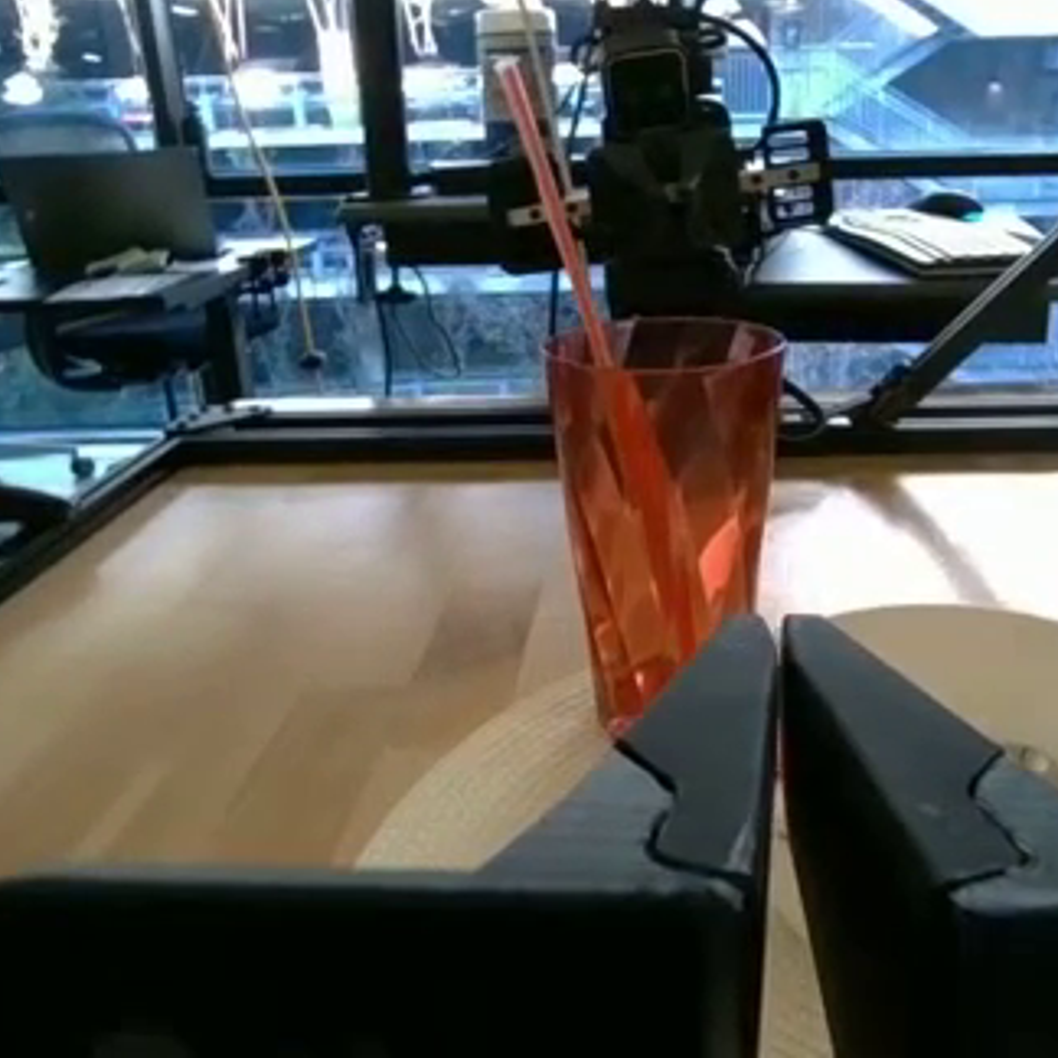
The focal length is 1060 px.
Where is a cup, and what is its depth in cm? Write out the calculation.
Pixel: (690, 422)
Edges: (570, 533), (764, 509)
Size in the image = √((764 - 570)² + (533 - 509)²) = 195 px
True size ≈ 7.4 cm
Depth = focal length × true size / size in the image = 1060 × 7.4 / 195 = 40.2 cm
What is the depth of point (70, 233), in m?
2.07
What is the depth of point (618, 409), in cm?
36.8
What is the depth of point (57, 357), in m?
2.30
